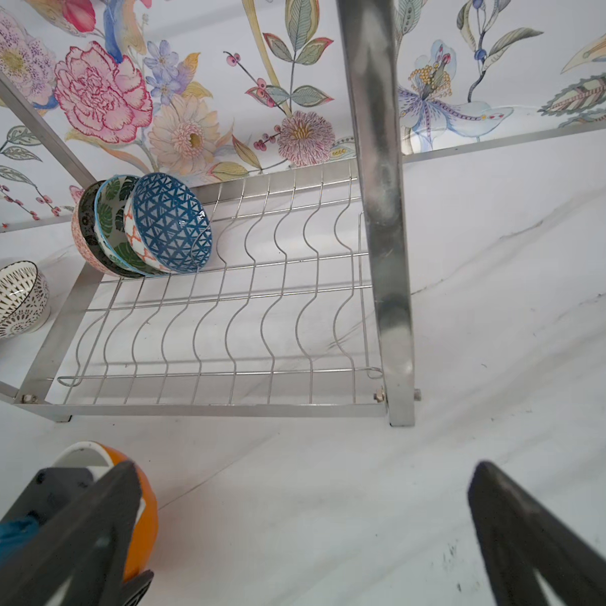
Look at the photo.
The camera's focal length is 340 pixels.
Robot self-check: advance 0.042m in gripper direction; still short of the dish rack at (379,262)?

Yes.

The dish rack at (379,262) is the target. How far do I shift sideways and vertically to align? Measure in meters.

Slide 0.043m to the right and 0.018m up.

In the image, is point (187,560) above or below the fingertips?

Point (187,560) appears below the fingertips in the image.

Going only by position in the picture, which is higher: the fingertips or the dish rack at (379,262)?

The dish rack at (379,262) is higher in the picture.

